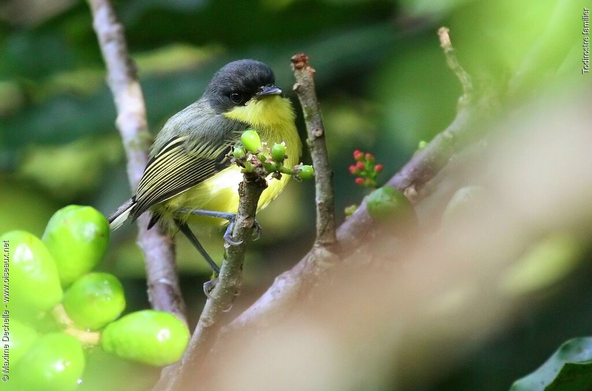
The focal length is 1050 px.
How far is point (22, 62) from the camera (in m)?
0.396
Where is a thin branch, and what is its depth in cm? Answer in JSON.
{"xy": [362, 218], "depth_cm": 27.3}
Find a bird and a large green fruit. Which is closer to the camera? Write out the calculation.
Bird: pixel (208, 148), depth ~ 33.9 cm
Large green fruit: pixel (147, 338), depth ~ 24.2 cm
Compare the depths: 24.2 < 33.9
Answer: large green fruit
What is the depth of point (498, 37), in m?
0.257
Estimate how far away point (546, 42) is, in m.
0.246
